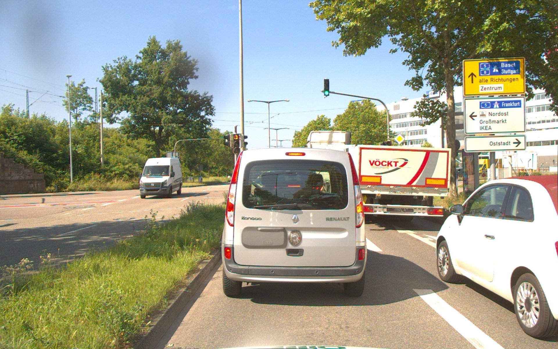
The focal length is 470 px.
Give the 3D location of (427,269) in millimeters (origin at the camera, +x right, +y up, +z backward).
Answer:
(2320, -1495, -7549)

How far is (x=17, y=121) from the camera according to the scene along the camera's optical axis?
46129mm

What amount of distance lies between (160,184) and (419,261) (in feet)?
81.7

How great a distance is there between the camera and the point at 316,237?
534cm

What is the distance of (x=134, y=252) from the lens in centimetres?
706

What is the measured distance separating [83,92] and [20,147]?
47.2 ft

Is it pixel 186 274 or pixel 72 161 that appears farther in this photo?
pixel 72 161

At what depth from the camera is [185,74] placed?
7216cm

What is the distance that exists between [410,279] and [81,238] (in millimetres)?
8704

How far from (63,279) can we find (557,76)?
15941 millimetres

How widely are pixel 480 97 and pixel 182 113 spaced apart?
61.9 m

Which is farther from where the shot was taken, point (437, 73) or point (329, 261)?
point (437, 73)

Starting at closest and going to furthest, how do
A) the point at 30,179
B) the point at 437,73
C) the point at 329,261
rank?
the point at 329,261 < the point at 437,73 < the point at 30,179

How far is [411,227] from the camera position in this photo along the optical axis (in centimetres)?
1342

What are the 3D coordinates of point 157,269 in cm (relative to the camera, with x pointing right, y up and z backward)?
(-152, -113, -568)

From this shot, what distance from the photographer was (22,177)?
40738 millimetres

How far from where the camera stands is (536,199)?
4.81 metres

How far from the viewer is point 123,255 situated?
695 cm

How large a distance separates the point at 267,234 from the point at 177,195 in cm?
2912

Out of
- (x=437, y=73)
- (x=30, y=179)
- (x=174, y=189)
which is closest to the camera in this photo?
(x=437, y=73)

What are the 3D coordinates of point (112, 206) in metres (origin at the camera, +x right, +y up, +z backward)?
(-9.20, -1.77, -25.21)

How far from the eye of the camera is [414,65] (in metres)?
19.9

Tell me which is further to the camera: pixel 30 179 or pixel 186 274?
pixel 30 179
